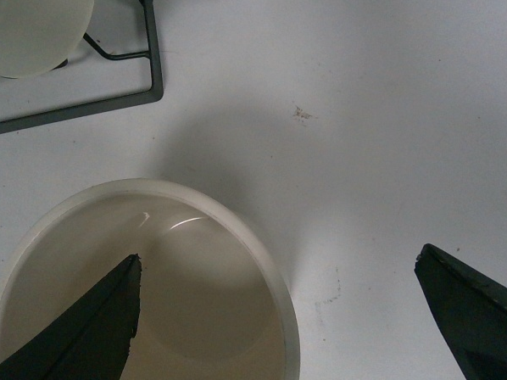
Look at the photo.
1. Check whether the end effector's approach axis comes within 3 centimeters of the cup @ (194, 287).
no
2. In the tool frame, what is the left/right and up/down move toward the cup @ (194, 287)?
It's 3.1 centimeters to the left and 7.0 centimeters down in the gripper's frame.
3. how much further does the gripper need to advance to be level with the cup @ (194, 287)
5.1 centimeters ahead.
